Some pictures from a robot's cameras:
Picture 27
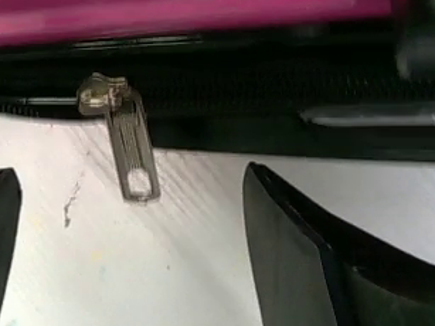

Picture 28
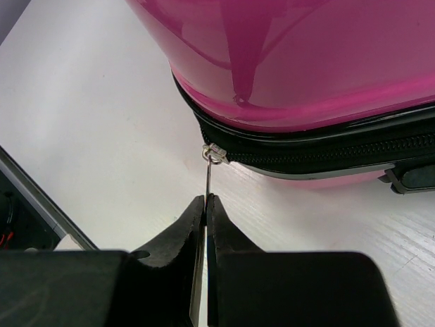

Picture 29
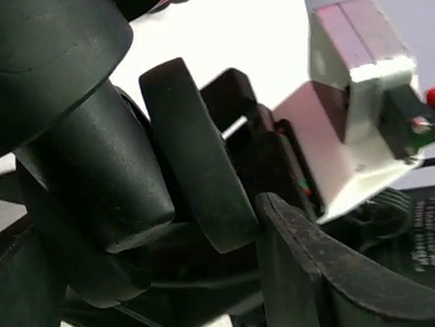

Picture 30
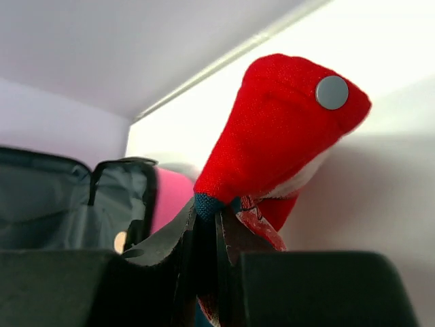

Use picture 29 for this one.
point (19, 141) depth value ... 8.9cm
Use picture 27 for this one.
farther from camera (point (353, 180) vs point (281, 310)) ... point (353, 180)
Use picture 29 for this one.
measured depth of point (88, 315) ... 20.3cm
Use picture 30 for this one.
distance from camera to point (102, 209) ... 74.9cm
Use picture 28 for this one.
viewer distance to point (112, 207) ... 28.8cm
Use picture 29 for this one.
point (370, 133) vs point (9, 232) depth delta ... 8.0cm
